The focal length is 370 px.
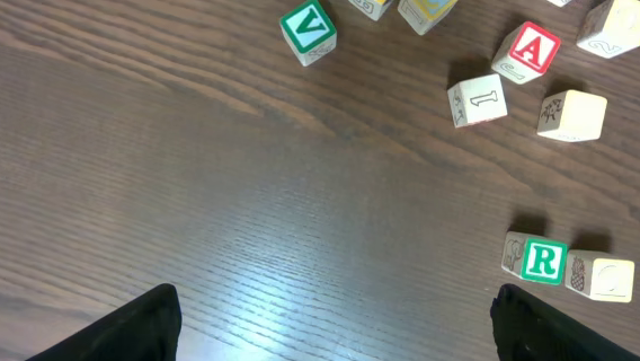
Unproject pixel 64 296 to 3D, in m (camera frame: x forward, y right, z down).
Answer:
(0.294, -0.201, 0.091)

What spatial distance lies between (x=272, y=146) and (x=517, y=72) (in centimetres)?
19.2

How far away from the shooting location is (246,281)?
0.29 meters

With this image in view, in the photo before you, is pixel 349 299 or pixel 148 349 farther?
pixel 349 299

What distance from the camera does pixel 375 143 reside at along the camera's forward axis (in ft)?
0.93

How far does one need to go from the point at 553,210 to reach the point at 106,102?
1.186ft

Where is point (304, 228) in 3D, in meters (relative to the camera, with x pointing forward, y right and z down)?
(0.287, -0.011, 0.037)

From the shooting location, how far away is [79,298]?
11.56 inches

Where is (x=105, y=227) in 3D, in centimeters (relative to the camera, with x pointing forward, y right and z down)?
(29.2, -16.8, 3.7)

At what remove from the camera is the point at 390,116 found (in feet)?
0.93

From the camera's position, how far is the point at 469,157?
0.925 feet

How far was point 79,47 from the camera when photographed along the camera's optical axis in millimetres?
289

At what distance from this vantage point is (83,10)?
0.29 meters

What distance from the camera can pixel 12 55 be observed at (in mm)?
291

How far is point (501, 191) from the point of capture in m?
0.28

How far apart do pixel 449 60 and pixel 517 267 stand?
164 mm

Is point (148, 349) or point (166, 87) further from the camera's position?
point (166, 87)

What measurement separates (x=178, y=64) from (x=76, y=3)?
9.4 centimetres

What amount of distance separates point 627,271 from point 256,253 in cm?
27.0

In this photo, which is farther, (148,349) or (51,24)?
(51,24)

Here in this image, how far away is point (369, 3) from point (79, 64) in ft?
0.75
